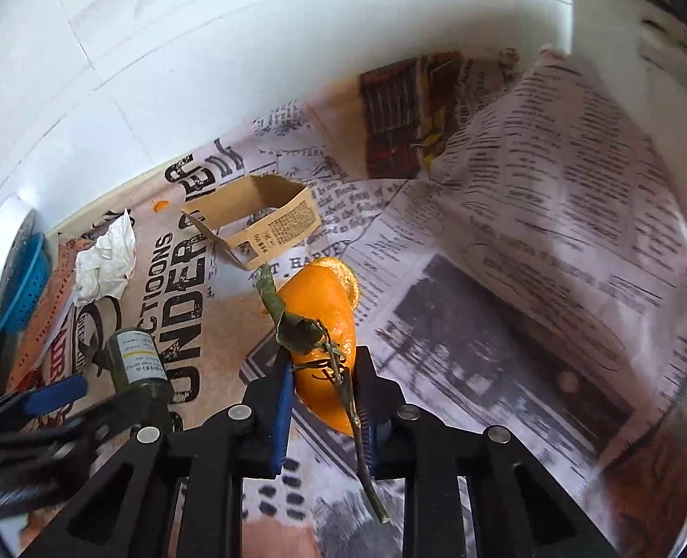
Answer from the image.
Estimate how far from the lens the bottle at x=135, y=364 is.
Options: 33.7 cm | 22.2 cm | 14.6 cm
14.6 cm
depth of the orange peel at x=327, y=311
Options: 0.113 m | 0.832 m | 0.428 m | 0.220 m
0.113 m
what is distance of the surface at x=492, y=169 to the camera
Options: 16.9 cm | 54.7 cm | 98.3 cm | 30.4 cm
16.9 cm
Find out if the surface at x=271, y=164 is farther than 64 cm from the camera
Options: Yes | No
No
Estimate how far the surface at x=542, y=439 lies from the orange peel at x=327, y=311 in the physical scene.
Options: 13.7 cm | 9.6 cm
13.7 cm
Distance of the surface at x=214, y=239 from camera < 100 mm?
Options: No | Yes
No
